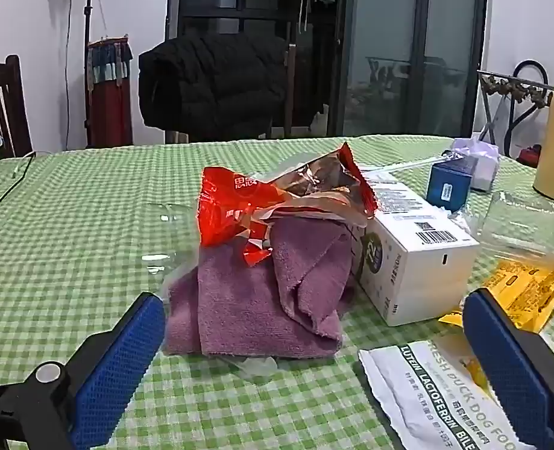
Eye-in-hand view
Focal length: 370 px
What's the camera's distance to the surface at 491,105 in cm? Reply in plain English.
Roughly 249.5 centimeters from the viewpoint.
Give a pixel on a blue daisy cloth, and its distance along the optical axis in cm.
The camera can't see the blue daisy cloth from here.
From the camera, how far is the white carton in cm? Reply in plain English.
The white carton sits about 24.7 centimeters away.
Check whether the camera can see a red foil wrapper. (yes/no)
yes
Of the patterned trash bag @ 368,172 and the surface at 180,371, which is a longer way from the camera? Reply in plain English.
I can't find the patterned trash bag in this picture.
